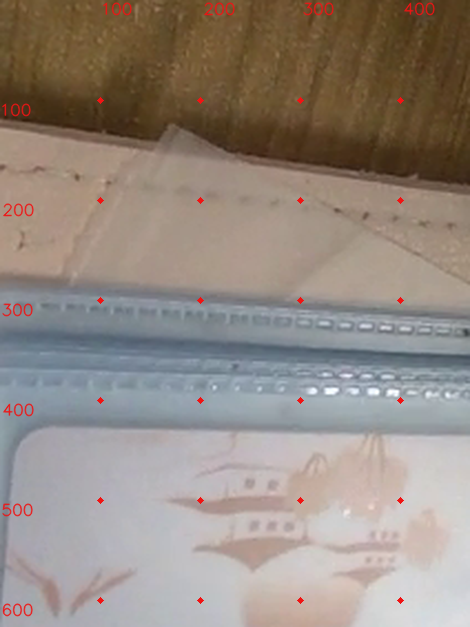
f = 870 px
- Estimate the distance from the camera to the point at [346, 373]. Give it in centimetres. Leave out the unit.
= 8.5
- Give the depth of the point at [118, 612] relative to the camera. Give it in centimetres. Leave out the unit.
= 8.6
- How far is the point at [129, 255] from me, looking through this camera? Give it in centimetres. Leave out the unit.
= 8.1
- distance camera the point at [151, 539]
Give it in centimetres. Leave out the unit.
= 8.5
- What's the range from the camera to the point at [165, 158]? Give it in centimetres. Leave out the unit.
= 8.0
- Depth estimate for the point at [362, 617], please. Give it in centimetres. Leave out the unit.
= 9.2
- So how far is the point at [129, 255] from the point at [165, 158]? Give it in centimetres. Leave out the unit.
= 0.9
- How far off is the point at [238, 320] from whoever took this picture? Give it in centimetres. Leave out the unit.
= 8.3
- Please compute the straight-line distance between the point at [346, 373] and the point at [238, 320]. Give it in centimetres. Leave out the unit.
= 1.2
